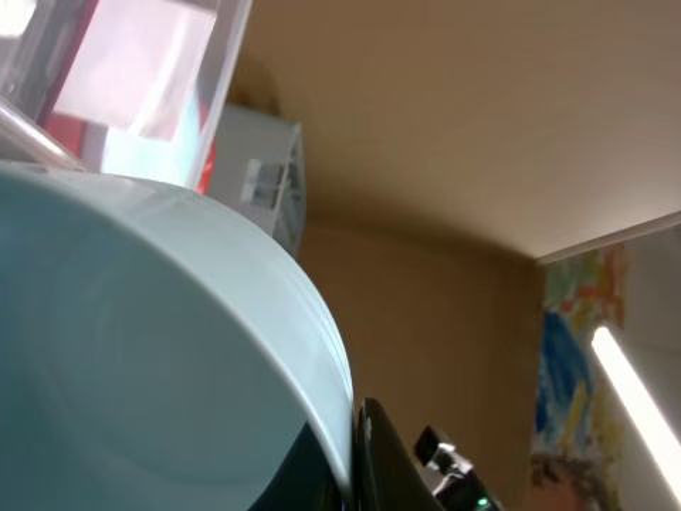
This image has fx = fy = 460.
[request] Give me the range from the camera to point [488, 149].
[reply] 0.690 m
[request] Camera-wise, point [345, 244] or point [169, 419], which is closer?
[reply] point [169, 419]
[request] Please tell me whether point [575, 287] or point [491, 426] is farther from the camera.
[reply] point [575, 287]
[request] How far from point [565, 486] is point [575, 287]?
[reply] 1.124 m
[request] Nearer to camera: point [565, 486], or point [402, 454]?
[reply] point [402, 454]
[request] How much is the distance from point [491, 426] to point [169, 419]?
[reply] 1.200 m
